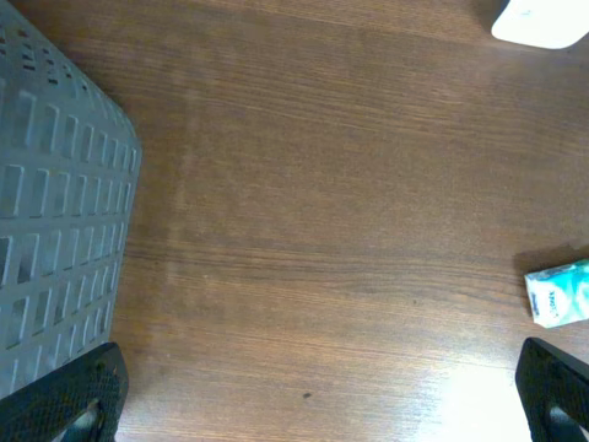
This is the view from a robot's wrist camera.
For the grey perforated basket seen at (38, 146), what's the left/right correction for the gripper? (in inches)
6.2 inches left

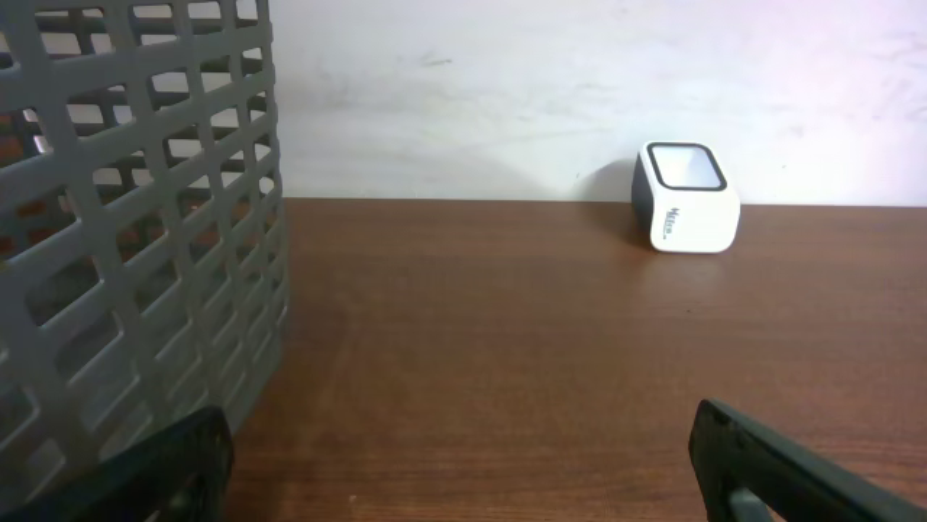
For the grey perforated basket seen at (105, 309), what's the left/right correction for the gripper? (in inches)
4.9 inches left

